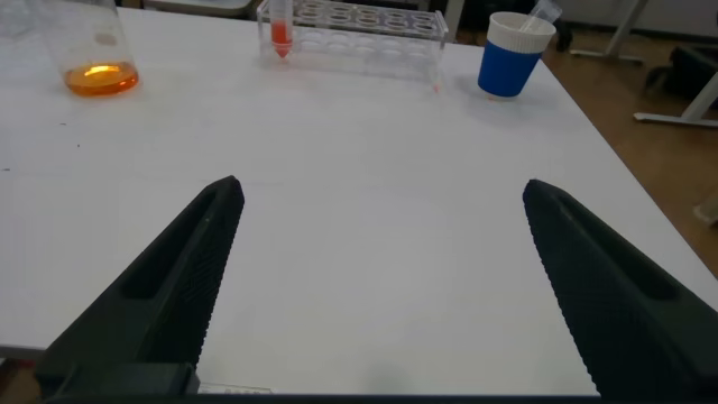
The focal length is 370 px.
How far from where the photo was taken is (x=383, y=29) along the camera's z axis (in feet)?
1.542

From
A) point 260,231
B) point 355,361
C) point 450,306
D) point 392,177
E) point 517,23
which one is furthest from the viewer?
point 517,23

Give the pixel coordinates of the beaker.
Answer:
[97,45]

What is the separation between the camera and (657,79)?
2.465 meters

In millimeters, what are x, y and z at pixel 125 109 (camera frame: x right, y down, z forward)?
(-253, -106, 396)

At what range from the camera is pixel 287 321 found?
0.238m

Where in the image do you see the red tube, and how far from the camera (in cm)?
(281, 27), 46.0 cm

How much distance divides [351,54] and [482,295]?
1.161ft

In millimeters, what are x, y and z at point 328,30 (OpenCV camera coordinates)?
(-36, -227, 471)

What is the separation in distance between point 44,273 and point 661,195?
201.1 cm

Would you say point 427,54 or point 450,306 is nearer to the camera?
point 450,306

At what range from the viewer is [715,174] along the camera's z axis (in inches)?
67.42

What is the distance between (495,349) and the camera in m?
0.238

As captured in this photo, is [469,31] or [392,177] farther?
[469,31]

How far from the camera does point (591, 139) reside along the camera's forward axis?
439 millimetres

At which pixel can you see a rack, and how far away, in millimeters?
(359, 20), 479 millimeters

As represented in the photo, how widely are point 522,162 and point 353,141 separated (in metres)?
0.183

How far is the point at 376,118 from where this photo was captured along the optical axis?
1.407ft

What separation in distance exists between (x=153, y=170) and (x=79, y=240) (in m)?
0.088

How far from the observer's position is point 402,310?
252 millimetres
